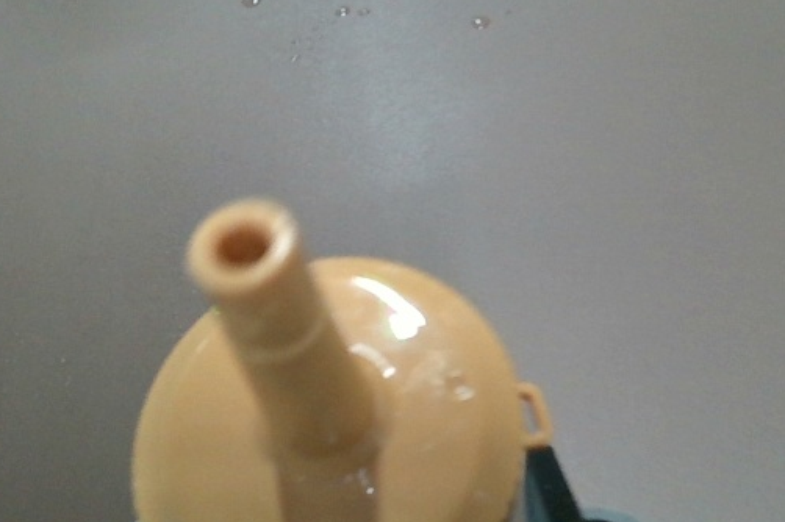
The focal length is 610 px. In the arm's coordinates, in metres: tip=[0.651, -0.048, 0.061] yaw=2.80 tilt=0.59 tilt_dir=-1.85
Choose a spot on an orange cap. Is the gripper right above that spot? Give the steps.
Orange cap: at (329, 461)
Spot straight below the gripper: (392, 466)
Error right in the picture ≈ -0.002 m
Error up in the picture ≈ -0.008 m
Picture right, in the arm's axes = (cos(yaw), sin(yaw)) = (cos(2.80), sin(2.80)) = (-0.942, 0.335)
Picture up, in the arm's axes = (-sin(yaw), cos(yaw)) = (-0.335, -0.942)
Move = error right × picture right + error up × picture up = -0.002 × (-0.942, 0.335) + (-0.008) × (-0.335, -0.942) = (0.005, 0.007) m
Target = tip + move = (0.651, -0.048) + (0.005, 0.007) = (0.656, -0.041) m
Distance to move = √(0.005² + 0.007²) = 0.009 m
Lined up (within 0.02 m)? 0.009 < 0.02, so yes
